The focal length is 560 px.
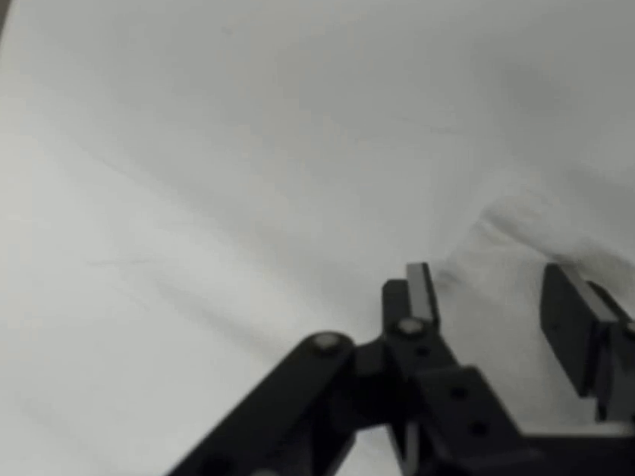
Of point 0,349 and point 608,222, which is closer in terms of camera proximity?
point 608,222

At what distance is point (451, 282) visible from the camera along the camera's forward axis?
0.589 ft

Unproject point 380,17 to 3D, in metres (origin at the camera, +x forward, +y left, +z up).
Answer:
(0.160, -0.018, 0.064)

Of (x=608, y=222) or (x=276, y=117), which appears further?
(x=276, y=117)

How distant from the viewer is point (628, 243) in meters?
0.16

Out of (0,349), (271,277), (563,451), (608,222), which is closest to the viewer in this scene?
(563,451)

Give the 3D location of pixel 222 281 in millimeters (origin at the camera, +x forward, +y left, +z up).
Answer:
(208, 34, -16)

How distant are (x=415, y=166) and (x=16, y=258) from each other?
0.16 meters

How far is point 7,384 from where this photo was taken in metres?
0.26

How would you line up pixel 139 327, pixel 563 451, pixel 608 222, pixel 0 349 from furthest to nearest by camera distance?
1. pixel 0 349
2. pixel 139 327
3. pixel 608 222
4. pixel 563 451

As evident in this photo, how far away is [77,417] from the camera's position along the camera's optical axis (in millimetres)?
257

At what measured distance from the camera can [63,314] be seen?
23.9cm

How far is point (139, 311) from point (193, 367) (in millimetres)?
30

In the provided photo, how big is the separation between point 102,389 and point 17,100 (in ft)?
0.39

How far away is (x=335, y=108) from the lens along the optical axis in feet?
0.57

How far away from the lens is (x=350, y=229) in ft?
0.61

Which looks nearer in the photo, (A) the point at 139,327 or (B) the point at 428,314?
(B) the point at 428,314

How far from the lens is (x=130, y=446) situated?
9.96 inches

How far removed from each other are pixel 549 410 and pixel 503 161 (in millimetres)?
89

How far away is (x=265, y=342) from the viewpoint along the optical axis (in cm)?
21.1

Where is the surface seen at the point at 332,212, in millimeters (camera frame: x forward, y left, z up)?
(185, -5, 8)

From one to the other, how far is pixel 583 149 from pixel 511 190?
0.02m

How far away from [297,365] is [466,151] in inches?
3.48
